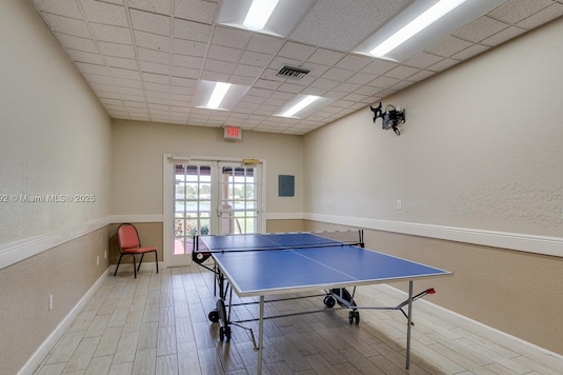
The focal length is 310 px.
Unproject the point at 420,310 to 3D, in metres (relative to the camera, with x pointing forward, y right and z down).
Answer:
(3.37, 1.58, 1.40)

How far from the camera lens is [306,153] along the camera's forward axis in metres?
6.50

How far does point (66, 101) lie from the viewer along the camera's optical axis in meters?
3.07

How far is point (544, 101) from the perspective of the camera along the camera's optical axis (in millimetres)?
2331

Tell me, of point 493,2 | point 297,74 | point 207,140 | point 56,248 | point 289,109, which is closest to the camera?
point 493,2

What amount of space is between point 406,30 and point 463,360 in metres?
2.70

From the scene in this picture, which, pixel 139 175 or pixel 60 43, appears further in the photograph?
pixel 139 175

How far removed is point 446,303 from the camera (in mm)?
3087

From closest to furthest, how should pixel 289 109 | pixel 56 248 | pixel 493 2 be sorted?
1. pixel 493 2
2. pixel 56 248
3. pixel 289 109

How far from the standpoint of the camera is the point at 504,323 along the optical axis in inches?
99.1

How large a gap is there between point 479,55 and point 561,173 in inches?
52.3

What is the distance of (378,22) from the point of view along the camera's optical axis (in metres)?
2.40

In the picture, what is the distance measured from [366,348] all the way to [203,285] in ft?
8.76

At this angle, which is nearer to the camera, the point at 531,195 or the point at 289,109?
the point at 531,195

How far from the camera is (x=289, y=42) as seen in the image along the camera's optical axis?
2.73 metres

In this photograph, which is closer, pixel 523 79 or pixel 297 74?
pixel 523 79

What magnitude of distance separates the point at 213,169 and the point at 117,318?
3303mm

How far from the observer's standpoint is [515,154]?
99.4 inches

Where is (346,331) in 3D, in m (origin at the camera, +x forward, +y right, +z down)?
(2.85, 0.63, 1.37)

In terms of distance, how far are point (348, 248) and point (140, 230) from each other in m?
4.03

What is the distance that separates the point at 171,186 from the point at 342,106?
3.37m

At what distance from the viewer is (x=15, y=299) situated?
6.66 feet

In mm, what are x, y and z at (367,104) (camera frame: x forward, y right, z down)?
(4420, 1253, -1186)
